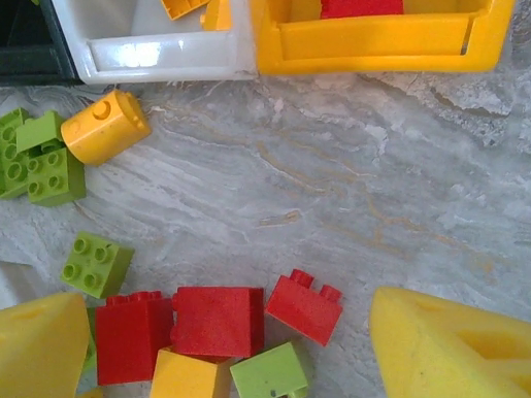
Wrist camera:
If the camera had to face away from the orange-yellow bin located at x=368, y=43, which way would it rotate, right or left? left
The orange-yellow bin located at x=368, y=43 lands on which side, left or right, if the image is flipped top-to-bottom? right
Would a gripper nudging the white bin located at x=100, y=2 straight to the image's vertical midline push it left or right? right
